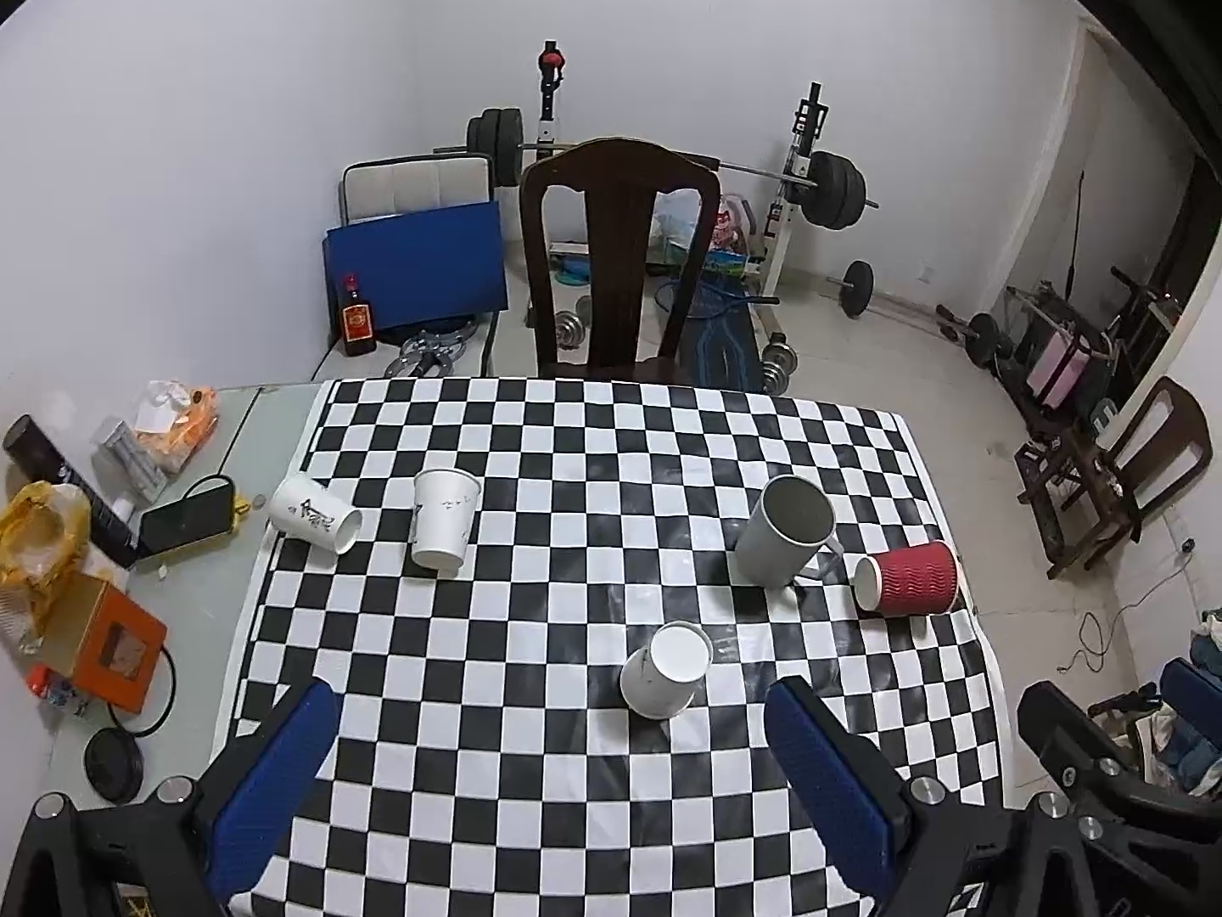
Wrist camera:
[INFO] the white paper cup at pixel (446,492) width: 0.057 metres
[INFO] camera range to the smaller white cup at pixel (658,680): 0.391 metres
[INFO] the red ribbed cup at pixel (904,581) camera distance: 0.447 metres
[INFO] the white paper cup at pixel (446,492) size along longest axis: 0.101 metres
